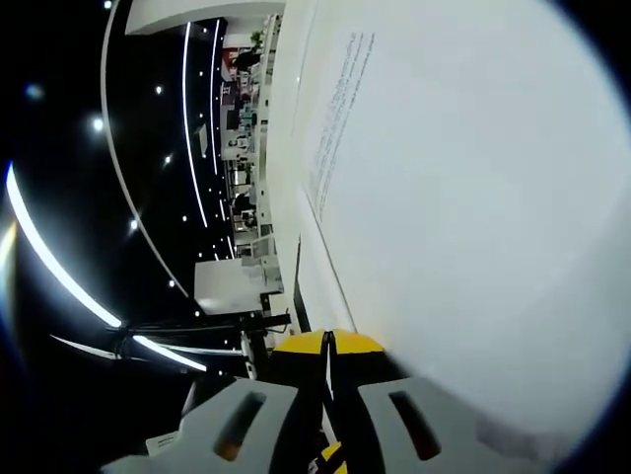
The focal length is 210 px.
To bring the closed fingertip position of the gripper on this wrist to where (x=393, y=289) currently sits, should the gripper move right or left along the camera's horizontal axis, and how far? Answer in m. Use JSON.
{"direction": "right", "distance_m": 0.023}

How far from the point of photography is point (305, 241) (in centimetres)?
23.5

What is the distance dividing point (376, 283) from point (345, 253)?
0.03 m

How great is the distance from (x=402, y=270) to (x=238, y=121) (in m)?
5.89

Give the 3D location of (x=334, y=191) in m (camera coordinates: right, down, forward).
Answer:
(0.007, -0.030, 0.123)

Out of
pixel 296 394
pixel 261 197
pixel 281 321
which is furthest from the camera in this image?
pixel 261 197

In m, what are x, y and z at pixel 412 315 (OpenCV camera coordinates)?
(0.031, 0.026, 0.065)

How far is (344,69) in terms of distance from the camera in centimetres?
9.0

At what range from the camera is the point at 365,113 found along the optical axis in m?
0.08

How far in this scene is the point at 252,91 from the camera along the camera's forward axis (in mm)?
3174

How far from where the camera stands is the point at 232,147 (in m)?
5.15

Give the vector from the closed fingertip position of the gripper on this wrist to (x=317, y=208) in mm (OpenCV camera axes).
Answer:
(-8, -87, 32)

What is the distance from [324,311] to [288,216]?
0.725ft

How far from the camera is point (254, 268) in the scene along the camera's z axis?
152.93 inches

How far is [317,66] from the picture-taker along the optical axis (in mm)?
150

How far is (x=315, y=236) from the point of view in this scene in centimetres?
17.2

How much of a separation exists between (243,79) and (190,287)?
15.626 ft

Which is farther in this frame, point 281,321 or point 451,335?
point 281,321

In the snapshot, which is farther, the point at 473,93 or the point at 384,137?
the point at 384,137

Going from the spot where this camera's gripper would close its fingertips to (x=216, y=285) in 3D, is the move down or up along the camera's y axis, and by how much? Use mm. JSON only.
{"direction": "down", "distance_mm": 903}

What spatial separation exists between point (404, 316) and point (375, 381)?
0.093 feet

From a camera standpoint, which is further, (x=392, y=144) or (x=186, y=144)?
(x=186, y=144)

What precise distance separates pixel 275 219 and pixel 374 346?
0.58 m

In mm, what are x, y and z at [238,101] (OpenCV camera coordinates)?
(-1940, -3174, 3639)

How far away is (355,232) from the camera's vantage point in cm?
10.4

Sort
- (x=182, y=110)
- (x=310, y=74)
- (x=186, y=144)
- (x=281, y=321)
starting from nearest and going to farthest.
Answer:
(x=310, y=74) < (x=281, y=321) < (x=182, y=110) < (x=186, y=144)

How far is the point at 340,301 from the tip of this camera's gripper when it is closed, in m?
0.03
